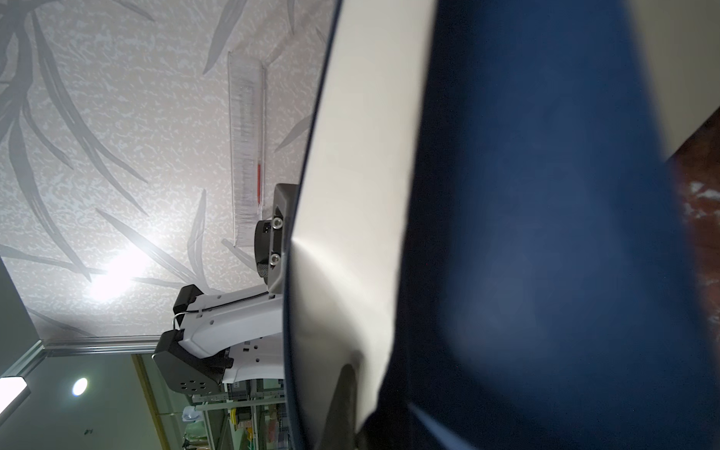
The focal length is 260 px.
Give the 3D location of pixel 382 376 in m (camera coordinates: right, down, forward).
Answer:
(0.008, 0.049, 0.089)

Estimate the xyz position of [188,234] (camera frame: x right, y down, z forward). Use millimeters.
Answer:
(-446, 23, 662)

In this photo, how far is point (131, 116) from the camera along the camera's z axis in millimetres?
537

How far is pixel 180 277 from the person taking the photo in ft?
2.313

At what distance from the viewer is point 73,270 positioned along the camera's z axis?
64.1 cm

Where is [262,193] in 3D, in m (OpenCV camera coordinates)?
(-0.247, -0.074, 0.652)

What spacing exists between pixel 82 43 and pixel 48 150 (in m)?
0.227

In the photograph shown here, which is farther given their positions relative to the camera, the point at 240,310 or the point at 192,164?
the point at 192,164

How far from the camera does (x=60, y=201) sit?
575mm

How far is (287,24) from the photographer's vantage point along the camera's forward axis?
1.720 ft

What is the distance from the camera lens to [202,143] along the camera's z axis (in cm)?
58.3

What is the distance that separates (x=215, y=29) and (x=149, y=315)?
0.721m

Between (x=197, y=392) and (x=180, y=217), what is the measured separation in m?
0.448

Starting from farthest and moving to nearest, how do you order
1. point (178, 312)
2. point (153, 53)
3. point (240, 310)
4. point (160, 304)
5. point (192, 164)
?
point (160, 304)
point (192, 164)
point (153, 53)
point (178, 312)
point (240, 310)

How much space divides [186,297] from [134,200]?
1.426ft

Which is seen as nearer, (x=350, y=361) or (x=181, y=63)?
(x=350, y=361)

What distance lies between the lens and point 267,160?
0.624 metres

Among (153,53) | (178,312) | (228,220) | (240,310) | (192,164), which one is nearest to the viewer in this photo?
(240,310)

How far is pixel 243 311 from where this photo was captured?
0.299 metres

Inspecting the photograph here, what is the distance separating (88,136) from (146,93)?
15.5 cm

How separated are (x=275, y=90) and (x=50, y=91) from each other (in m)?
0.429

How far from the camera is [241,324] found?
30.0 cm

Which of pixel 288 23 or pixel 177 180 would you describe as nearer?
pixel 288 23
